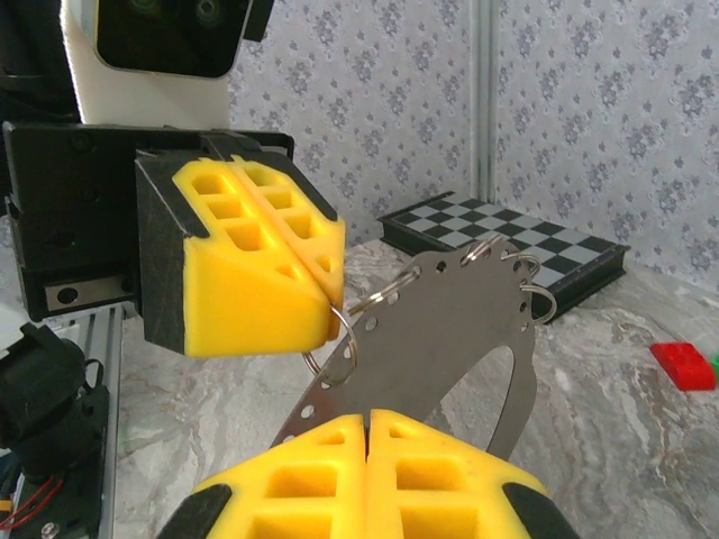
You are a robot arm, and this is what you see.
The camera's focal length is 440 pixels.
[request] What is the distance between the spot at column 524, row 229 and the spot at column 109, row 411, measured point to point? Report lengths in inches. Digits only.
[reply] 24.5
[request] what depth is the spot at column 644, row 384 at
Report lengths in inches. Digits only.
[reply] 17.5
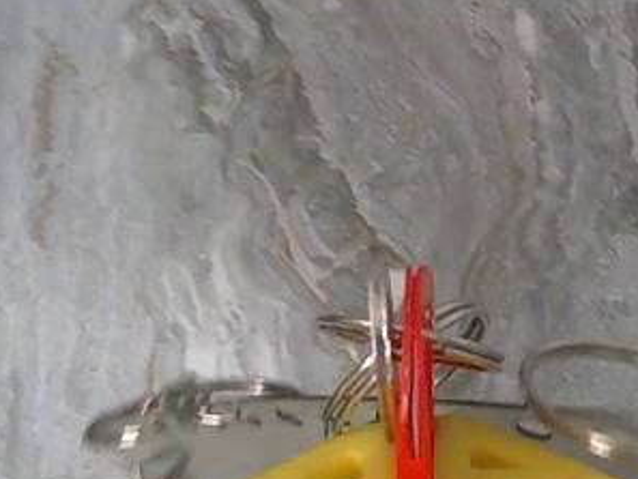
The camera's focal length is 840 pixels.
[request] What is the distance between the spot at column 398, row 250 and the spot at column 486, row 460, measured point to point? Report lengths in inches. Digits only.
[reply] 12.7
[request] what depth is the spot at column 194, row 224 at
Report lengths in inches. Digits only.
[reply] 16.2
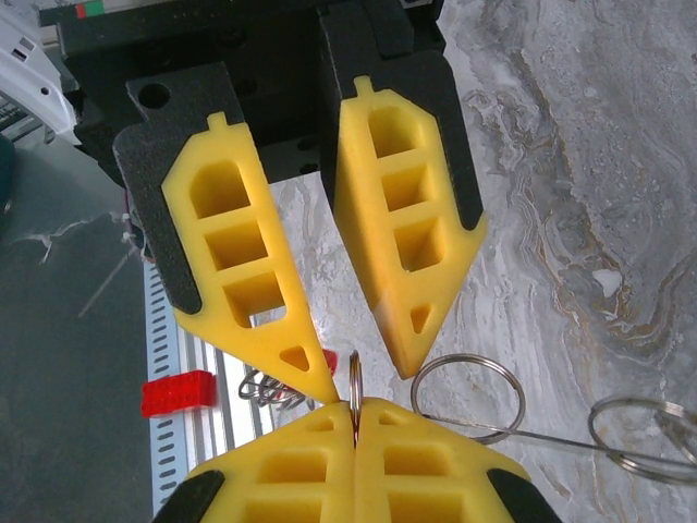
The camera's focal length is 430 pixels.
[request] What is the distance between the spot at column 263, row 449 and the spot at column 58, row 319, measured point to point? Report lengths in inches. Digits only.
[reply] 21.8
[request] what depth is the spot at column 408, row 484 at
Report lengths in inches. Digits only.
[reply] 2.4
